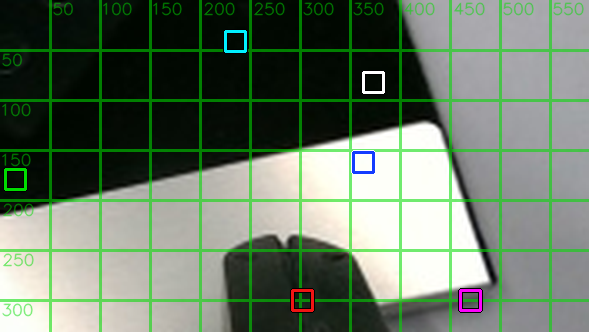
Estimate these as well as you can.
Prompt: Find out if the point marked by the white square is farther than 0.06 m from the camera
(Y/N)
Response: Y.

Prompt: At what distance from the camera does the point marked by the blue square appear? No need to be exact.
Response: 0.13 m.

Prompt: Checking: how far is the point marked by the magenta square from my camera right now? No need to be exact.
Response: 0.12 m.

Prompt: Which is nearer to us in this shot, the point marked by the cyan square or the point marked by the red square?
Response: The point marked by the red square.

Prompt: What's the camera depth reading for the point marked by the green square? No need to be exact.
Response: 0.13 m.

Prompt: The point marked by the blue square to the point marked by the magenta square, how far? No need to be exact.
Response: 0.03 m.

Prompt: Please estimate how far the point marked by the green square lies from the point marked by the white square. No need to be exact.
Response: 0.07 m.

